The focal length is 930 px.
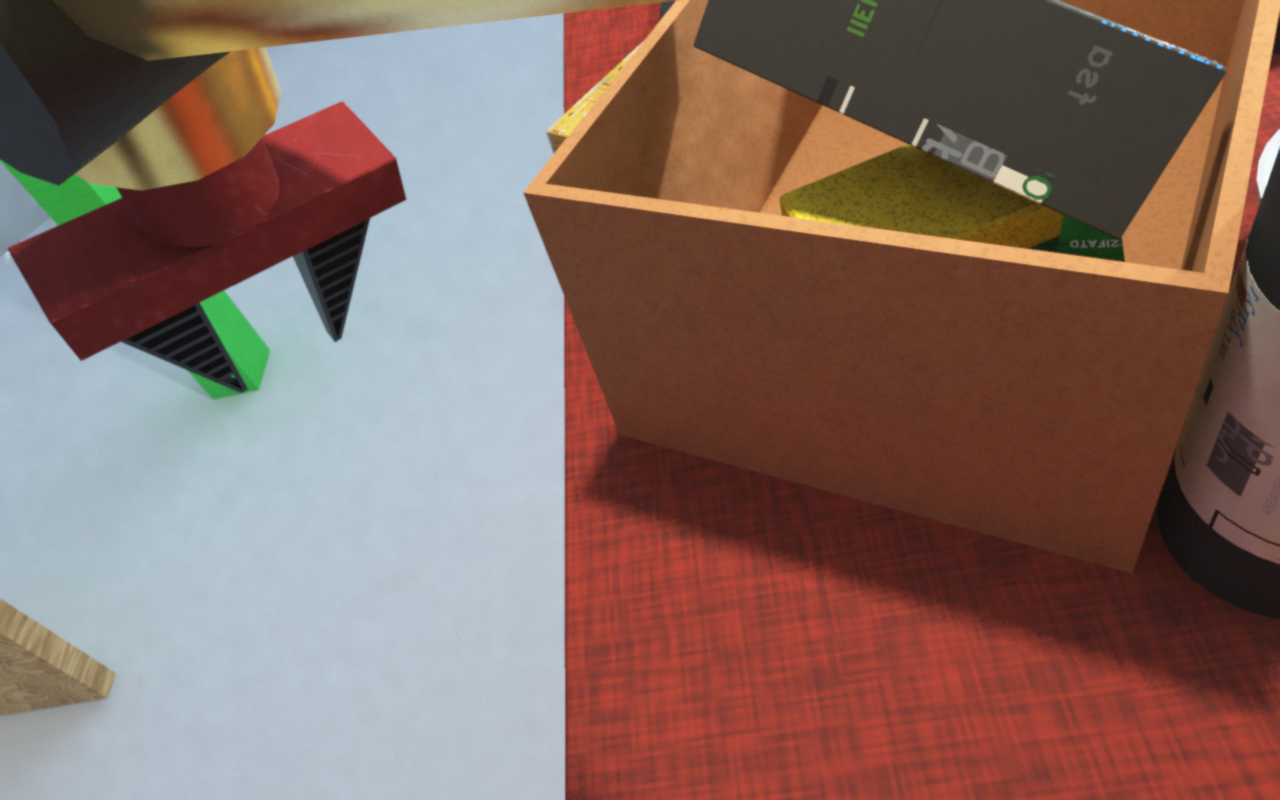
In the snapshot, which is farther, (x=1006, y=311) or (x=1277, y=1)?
(x=1277, y=1)

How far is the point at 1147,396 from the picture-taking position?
0.323 meters

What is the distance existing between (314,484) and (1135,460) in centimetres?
157.8

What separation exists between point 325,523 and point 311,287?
1.295 meters

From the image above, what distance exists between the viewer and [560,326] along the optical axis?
1.834 meters

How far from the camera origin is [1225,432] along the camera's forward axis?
13.22 inches

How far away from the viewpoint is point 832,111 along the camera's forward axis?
664 millimetres

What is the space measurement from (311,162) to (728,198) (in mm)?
258

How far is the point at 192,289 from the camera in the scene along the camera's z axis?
0.374 meters

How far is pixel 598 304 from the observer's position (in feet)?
1.417

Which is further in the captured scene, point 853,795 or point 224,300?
point 224,300

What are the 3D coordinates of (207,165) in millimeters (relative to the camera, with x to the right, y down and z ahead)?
(-150, -81, 321)

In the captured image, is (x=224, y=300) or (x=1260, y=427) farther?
(x=224, y=300)

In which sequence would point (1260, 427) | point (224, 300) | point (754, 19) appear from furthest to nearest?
point (224, 300) > point (754, 19) > point (1260, 427)

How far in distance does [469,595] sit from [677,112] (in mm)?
1136

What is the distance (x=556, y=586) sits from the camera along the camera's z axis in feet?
4.767

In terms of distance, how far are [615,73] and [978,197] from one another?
0.967ft

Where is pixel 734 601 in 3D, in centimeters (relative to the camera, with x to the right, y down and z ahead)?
(4.5, 9.5, 43.9)

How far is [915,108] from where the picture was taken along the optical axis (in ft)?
1.235

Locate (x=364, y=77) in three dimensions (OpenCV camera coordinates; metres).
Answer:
(-0.804, -0.941, 2.708)

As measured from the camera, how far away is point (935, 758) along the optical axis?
1.227 ft

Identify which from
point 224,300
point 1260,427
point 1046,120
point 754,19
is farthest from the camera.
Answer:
point 224,300

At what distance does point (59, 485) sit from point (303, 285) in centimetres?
64.1
